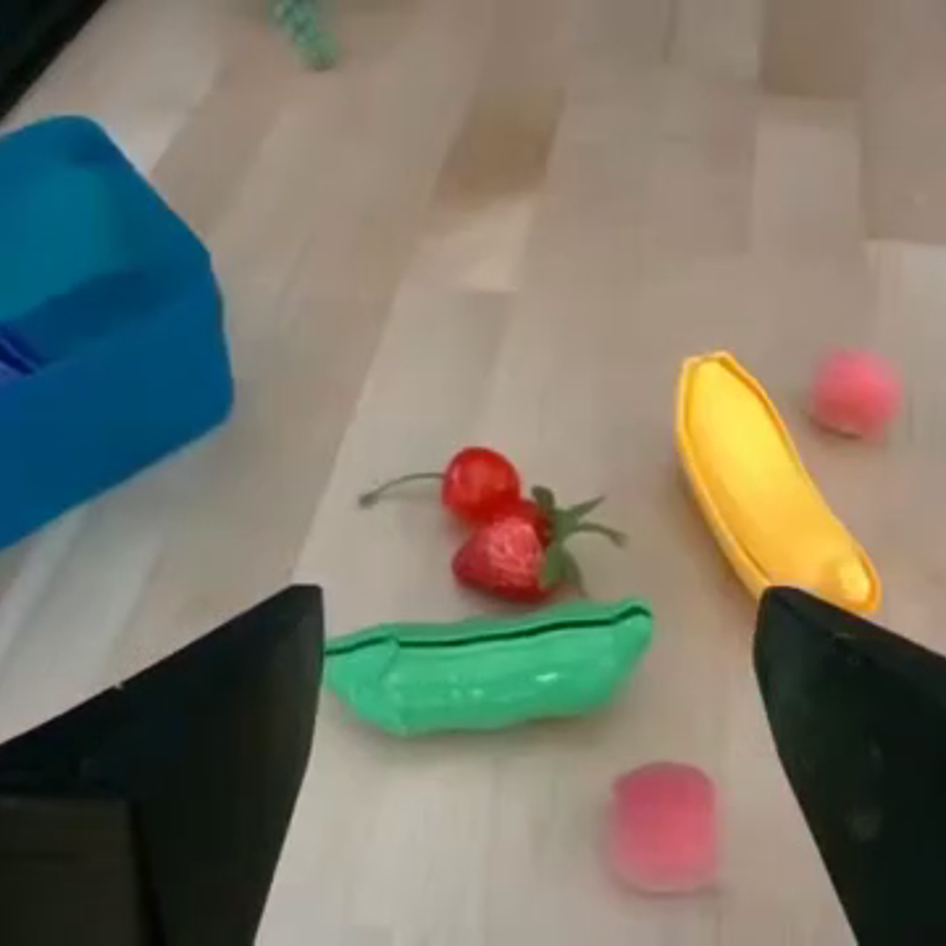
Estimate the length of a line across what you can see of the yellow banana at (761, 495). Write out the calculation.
True span: about 3.2 cm
Edges: (710, 528), (804, 470)
Span in the image = sqrt((804 - 710)^2 + (528 - 470)^2) = 110 px
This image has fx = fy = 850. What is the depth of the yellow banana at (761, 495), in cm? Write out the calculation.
Distance from the camera = focal length * true span / span in the image = 850 * 3.2 / 110 = 24.7 cm
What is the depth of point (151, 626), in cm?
26.3
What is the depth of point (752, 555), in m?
0.245
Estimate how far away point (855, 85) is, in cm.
41.4
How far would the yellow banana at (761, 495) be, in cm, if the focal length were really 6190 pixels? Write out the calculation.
Distance from the camera = focal length * true span / span in the image = 6190 * 3.2 / 110 = 180.1 cm
